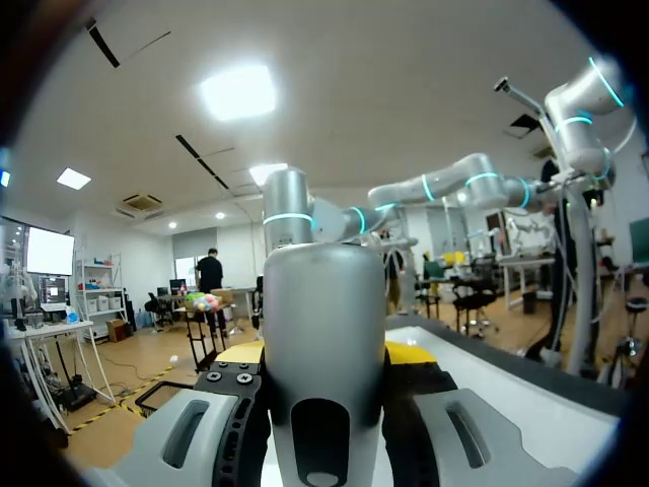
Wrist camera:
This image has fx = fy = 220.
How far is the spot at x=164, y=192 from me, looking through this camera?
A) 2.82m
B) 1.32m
A)
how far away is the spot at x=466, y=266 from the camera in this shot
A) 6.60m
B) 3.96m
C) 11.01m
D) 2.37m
B)
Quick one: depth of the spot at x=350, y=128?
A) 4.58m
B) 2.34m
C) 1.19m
B)
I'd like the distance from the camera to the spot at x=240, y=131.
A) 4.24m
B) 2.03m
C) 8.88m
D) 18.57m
B)
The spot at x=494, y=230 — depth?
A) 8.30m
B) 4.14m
B)
